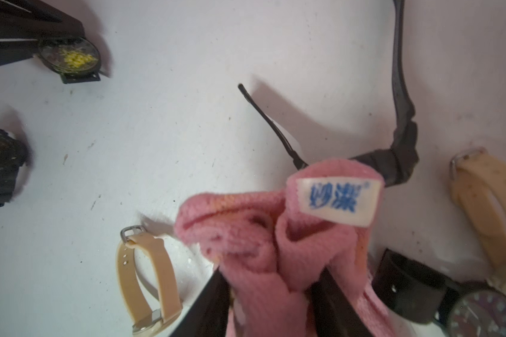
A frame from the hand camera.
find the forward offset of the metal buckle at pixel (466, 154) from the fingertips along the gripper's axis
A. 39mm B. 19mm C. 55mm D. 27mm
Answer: A
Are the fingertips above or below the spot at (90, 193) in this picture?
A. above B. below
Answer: B
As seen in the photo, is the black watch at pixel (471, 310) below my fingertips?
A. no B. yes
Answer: B
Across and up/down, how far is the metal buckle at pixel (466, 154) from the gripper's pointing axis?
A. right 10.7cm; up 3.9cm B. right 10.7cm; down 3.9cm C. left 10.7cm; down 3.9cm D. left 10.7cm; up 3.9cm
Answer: A
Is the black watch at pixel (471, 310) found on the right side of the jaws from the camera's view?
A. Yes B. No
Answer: A
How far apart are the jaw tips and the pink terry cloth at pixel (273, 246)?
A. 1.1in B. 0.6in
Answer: A
